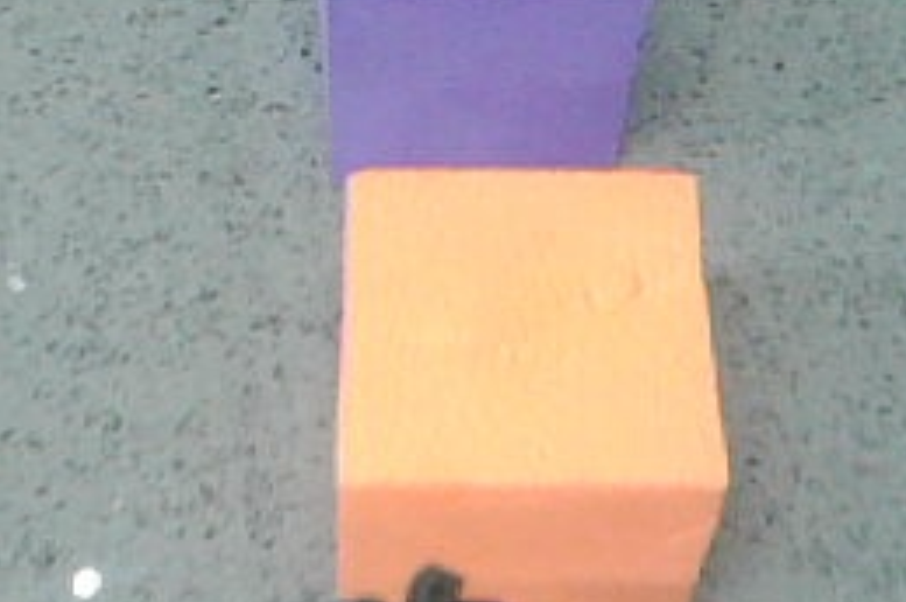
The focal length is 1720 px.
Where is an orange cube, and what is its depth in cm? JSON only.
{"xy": [533, 407], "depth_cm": 26.2}
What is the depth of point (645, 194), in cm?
28.3
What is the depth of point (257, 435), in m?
0.330
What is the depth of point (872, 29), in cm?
38.6
